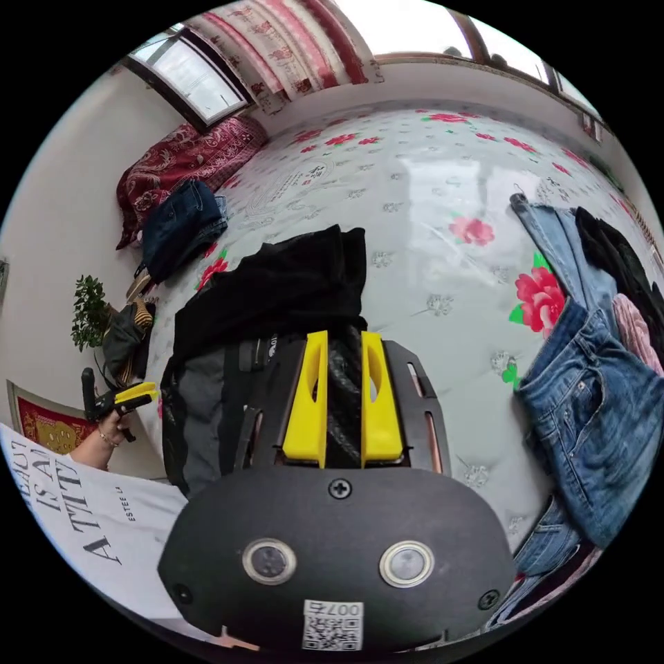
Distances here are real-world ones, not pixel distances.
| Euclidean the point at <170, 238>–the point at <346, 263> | 63.3 cm |
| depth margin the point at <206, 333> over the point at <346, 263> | 5.6 cm |
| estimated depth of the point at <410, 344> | 23.1 cm |
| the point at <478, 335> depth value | 20.2 cm |
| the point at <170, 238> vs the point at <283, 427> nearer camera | The point at <283, 427> |
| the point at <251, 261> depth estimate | 38.5 cm |
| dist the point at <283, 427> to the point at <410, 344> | 20.1 cm |
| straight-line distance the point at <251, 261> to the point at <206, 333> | 18.1 cm |
